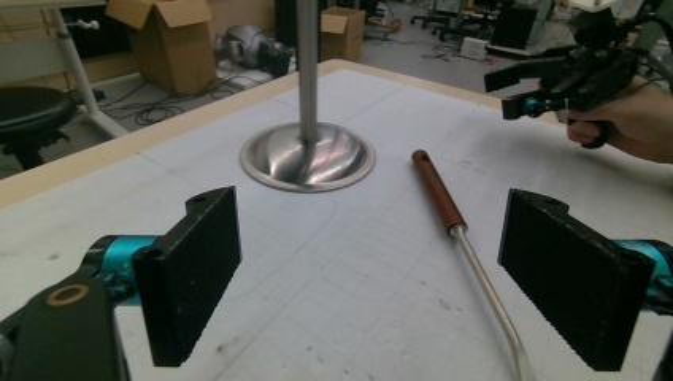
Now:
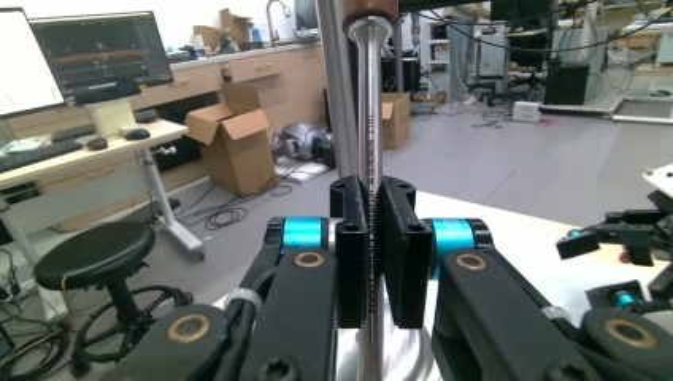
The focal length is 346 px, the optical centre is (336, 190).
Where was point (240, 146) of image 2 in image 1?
[177, 38]
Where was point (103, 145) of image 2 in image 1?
out of view
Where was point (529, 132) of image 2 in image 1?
[472, 68]
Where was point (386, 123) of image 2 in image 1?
[338, 37]
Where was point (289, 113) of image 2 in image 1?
[235, 15]
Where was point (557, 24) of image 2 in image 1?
out of view
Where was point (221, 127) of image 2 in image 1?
[155, 10]
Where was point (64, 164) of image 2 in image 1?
out of view
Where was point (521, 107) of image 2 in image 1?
[470, 43]
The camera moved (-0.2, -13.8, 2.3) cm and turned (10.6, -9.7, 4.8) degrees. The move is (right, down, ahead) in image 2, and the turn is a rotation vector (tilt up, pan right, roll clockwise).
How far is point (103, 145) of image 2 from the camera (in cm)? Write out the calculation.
Same point in image 1: out of view, so can't triangulate
Depth by eye ≈ 127.9 cm
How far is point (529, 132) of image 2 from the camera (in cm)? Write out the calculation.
Same point in image 1: (472, 68)
Lens distortion: small
Without the rotation = (472, 68) rotated by (-10.6, 9.7, -4.8) degrees = (527, 116)
Shift in y = 116 − 132 = -16 px
Pixels from centre = 116 − 190 = -74 px
Depth = (focal length × move down − pixels from centre × move ahead) / shift = (346 × (-13.8) − (-74) × 2.3) / (-16) = (-4774.8 − (-170.2)) / (-16) = -4604.6 / (-16) = 287.8 cm
